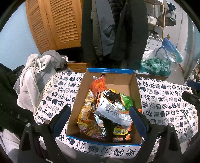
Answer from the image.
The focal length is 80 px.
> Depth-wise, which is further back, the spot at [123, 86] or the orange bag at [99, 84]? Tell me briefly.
the spot at [123, 86]
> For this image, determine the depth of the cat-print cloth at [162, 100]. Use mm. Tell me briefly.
The cat-print cloth at [162, 100] sits about 326 millimetres away.
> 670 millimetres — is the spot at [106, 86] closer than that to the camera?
Yes
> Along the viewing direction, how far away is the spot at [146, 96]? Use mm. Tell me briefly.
339 millimetres from the camera.
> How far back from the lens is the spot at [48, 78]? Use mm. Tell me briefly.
Maybe 461 millimetres.
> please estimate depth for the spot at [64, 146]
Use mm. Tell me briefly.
Maybe 230 millimetres.
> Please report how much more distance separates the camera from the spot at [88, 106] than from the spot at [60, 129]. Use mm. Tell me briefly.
That's about 233 millimetres.
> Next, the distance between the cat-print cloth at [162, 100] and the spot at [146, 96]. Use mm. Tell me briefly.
Straight line: 125 millimetres.
